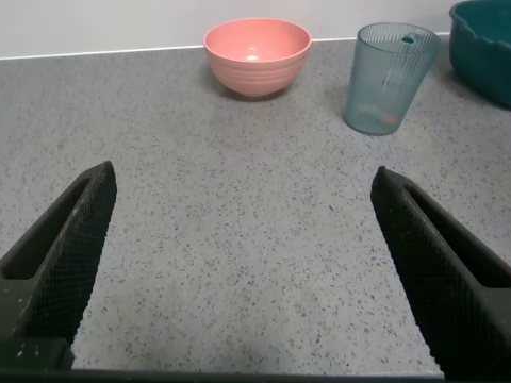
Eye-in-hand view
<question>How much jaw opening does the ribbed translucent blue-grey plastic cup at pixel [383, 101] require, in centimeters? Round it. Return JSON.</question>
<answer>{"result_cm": 7}</answer>
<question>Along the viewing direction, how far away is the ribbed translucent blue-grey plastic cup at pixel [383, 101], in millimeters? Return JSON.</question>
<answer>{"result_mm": 389}</answer>
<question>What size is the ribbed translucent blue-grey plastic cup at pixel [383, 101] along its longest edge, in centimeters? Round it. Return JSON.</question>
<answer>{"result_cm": 13}</answer>
